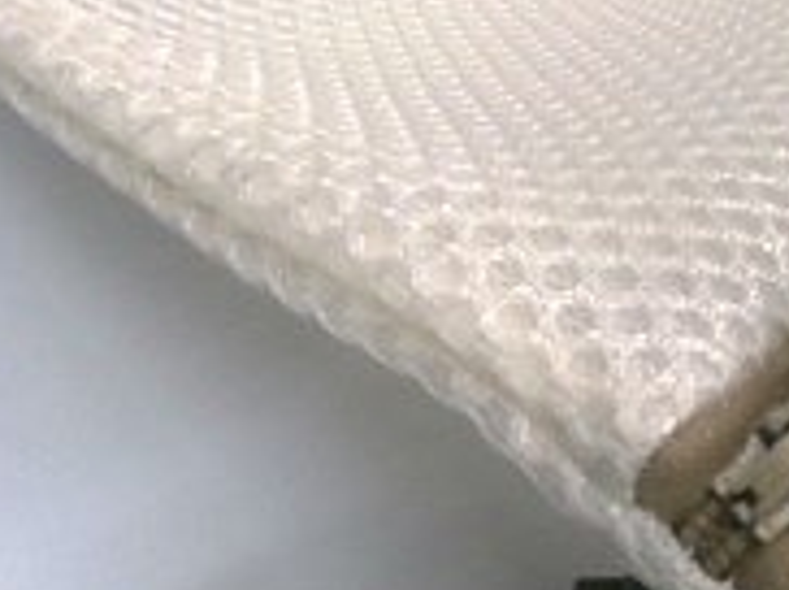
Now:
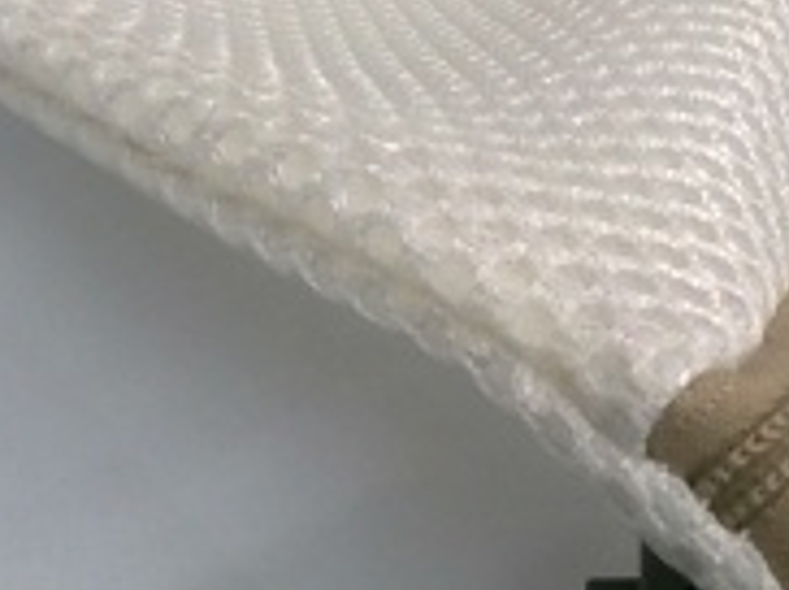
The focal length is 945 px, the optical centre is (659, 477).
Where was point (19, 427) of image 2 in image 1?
[28, 358]
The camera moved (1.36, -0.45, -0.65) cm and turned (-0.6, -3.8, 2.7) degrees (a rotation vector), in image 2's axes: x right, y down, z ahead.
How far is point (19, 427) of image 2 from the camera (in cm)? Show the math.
Match in image 1: (28, 358)
Lens distortion: small
Corrected for the turn = (28, 358) rotated by (0.6, 3.8, -2.7) degrees = (109, 380)
Shift in x = 109 - 19 = 90 px
Pixels from centre = 109 - 659 = -550 px
Depth = (focal length * move right - pixels from centre * move ahead) / shift = (945 * 1.36 - (-550) * (-0.65)) / 90 = (1285.2 - 357.5) / 90 = 927.7 / 90 = 10.3 cm
